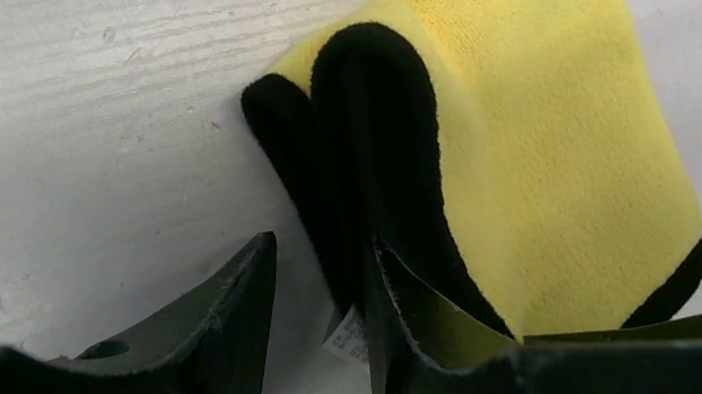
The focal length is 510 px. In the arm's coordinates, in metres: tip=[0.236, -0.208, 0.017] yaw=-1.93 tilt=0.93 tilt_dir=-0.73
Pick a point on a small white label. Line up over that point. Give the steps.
Small white label: at (346, 343)
Going straight down, the gripper lands at: (313, 238)
Gap right in the image ≈ 0.014 m
Gap up in the image ≈ -0.035 m
Image right, in the arm's axes = (cos(yaw), sin(yaw)) = (cos(-1.93), sin(-1.93)) = (-0.352, -0.936)
Image up, in the arm's axes = (-sin(yaw), cos(yaw)) = (0.936, -0.352)
Move = gap right × image right + gap up × image up = 0.014 × (-0.352, -0.936) + (-0.035) × (0.936, -0.352) = (-0.038, -0.001) m
Goal = tip + move = (0.236, -0.208) + (-0.038, -0.001) = (0.198, -0.209) m
Distance to move = √((-0.038)² + (-0.001)²) = 0.038 m
Lined up before moving (within 0.02 m)? 0.038 ≥ 0.02, so no
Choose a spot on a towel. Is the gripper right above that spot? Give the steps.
Towel: at (472, 126)
Going straight down, the gripper lands at: (313, 238)
Gap right in the image ≈ 0.051 m
Gap up in the image ≈ 0.034 m
Image right, in the arm's axes = (cos(yaw), sin(yaw)) = (cos(-1.93), sin(-1.93)) = (-0.352, -0.936)
Image up, in the arm's axes = (-sin(yaw), cos(yaw)) = (0.936, -0.352)
Move = gap right × image right + gap up × image up = 0.051 × (-0.352, -0.936) + 0.034 × (0.936, -0.352) = (0.014, -0.060) m
Goal = tip + move = (0.236, -0.208) + (0.014, -0.060) = (0.250, -0.268) m
Distance to move = √(0.014² + (-0.060)²) = 0.062 m
Lined up (within 0.02 m)? 0.062 ≥ 0.02, so no
